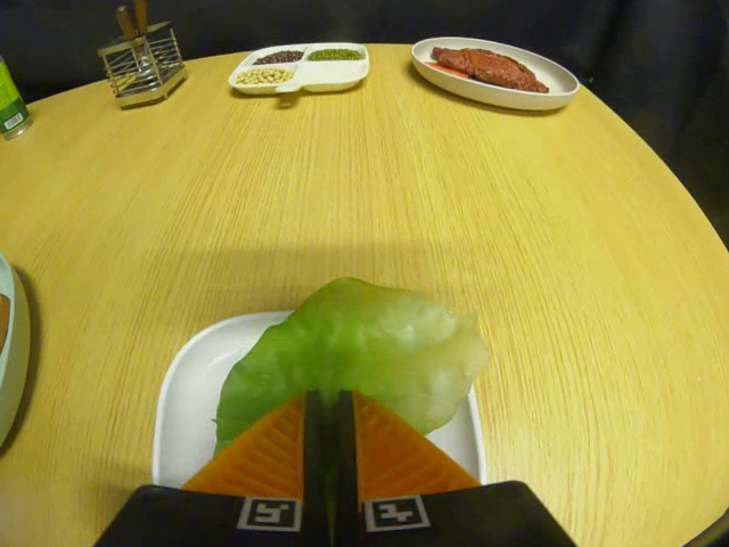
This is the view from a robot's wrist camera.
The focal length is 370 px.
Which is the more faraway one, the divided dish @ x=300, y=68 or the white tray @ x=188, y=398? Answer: The divided dish
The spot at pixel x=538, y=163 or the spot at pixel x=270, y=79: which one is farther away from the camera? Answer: The spot at pixel x=270, y=79
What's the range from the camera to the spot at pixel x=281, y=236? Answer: 22.7 cm
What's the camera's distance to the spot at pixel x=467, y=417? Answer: 14.6 cm
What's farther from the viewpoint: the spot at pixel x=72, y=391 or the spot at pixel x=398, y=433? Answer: The spot at pixel x=72, y=391
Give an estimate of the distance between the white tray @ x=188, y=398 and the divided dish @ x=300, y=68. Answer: 39.3 cm
